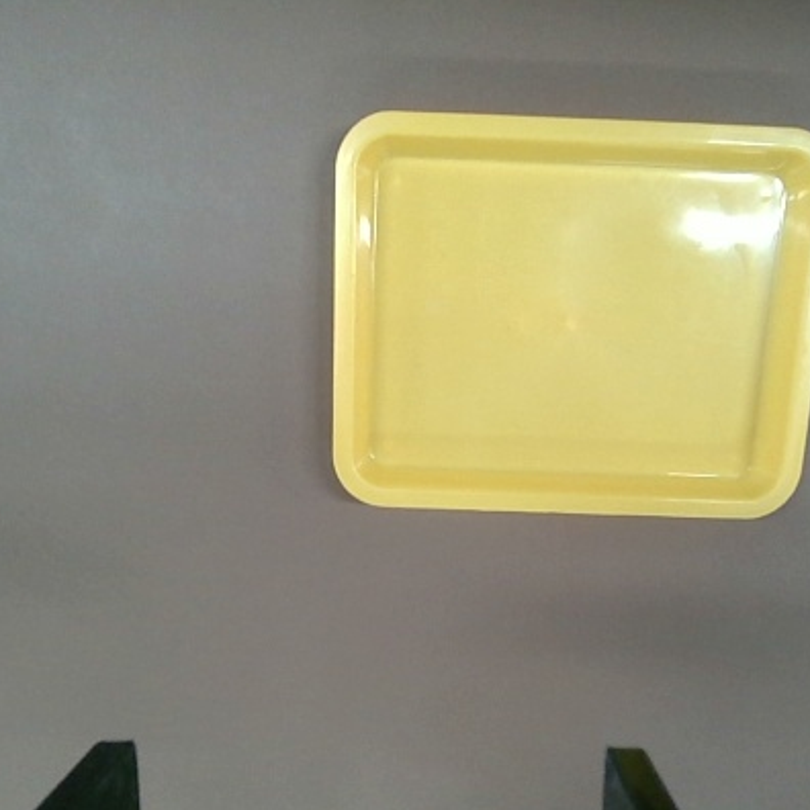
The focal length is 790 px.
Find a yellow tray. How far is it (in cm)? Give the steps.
Pixel: (577, 301)
Edge pixels: (575, 510), (589, 122)
Span in the image = sqrt((589 - 575)^2 + (510 - 122)^2) = 388 px
Actual span: about 26.5 cm
Distance from the camera = focal length * actual span / span in the image = 790 * 26.5 / 388 = 54.0 cm
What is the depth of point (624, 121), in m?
0.54
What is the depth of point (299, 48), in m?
0.53
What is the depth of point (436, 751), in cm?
63.8
